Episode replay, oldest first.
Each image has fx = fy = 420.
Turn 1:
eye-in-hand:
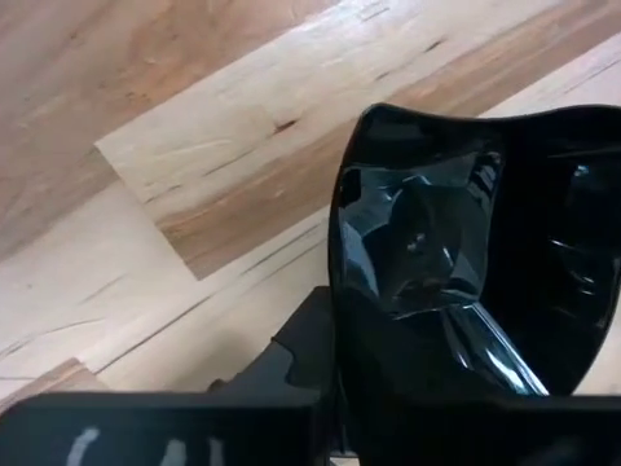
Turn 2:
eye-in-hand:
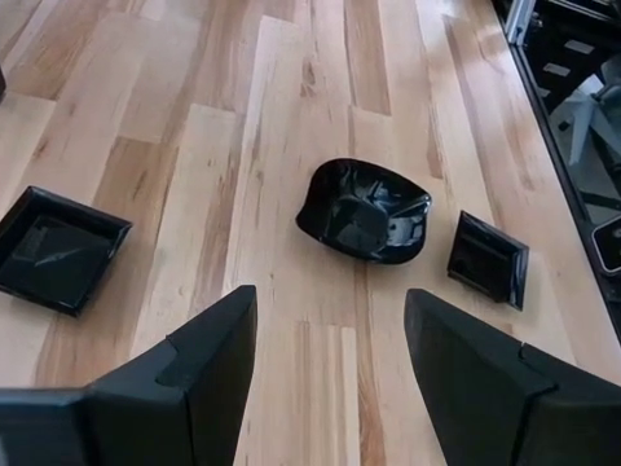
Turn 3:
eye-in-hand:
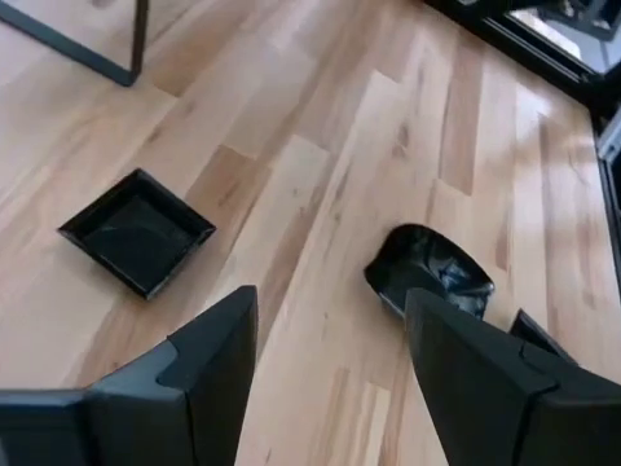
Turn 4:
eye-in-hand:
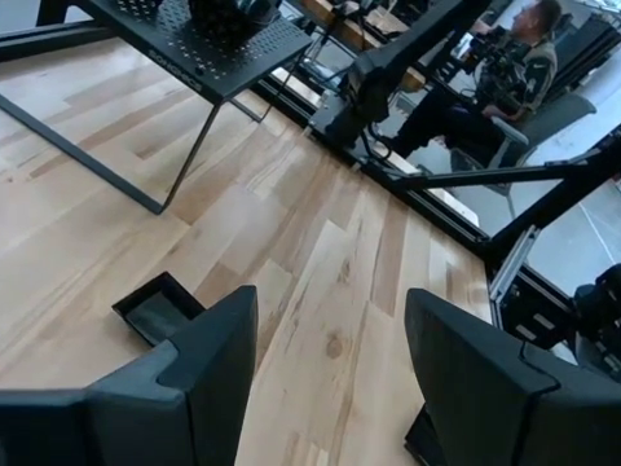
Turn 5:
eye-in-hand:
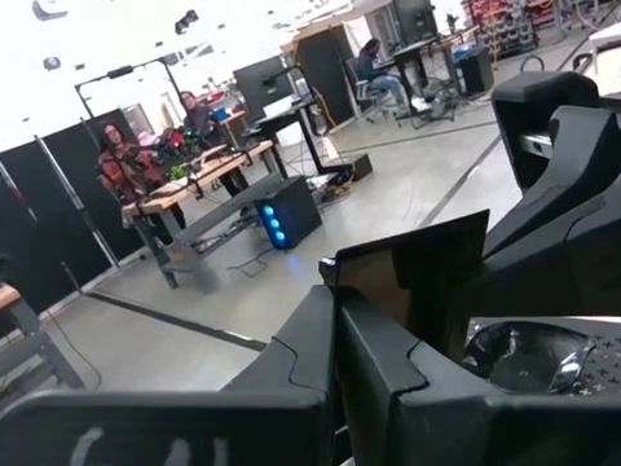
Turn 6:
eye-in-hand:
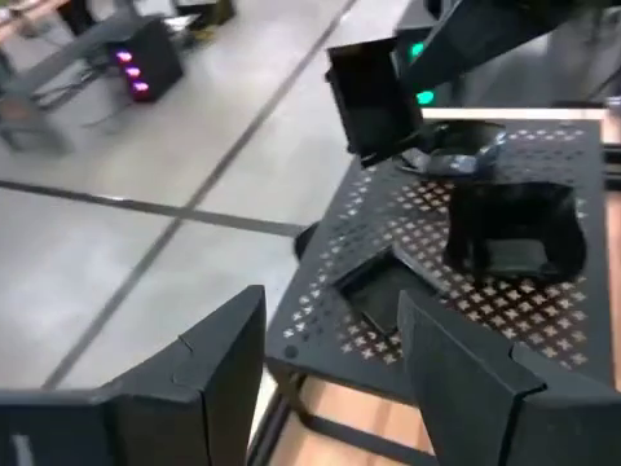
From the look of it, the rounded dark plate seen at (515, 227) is 32.6 centimetres from the camera.
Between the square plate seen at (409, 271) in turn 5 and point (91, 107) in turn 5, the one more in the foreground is the square plate seen at (409, 271) in turn 5.
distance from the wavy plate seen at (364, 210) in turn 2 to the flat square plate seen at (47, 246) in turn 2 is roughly 19.5 centimetres
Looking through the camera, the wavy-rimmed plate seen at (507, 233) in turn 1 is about 11.3 centimetres away.
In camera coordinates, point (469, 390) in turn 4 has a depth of 7.6 centimetres.
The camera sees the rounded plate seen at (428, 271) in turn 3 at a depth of 29.4 centimetres.
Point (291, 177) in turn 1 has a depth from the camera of 11.0 centimetres.
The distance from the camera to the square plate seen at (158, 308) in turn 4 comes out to 35.2 centimetres.
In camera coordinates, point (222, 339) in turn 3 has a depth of 7.3 centimetres.
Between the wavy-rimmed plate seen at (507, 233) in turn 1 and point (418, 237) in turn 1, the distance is 2.6 centimetres.
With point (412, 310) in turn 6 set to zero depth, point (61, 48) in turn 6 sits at 276.6 centimetres.
